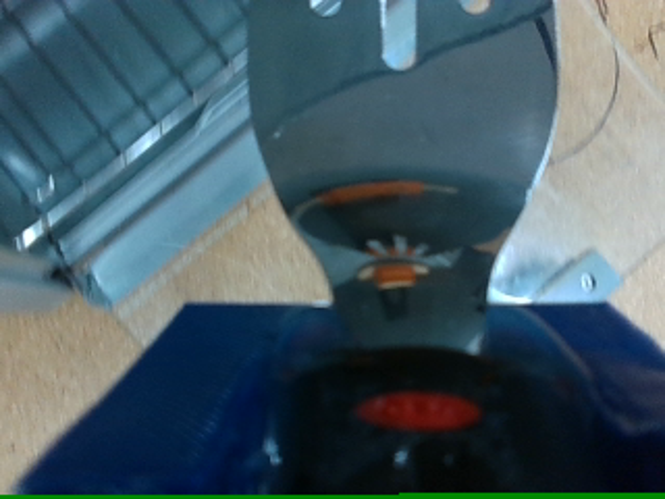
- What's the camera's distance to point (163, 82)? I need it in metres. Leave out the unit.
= 0.249
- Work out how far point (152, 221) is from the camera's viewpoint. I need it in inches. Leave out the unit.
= 12.0
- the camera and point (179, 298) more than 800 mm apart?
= Nope
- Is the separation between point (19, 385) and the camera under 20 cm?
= Nope
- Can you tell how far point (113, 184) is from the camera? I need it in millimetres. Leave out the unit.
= 290
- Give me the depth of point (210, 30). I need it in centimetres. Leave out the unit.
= 24.9
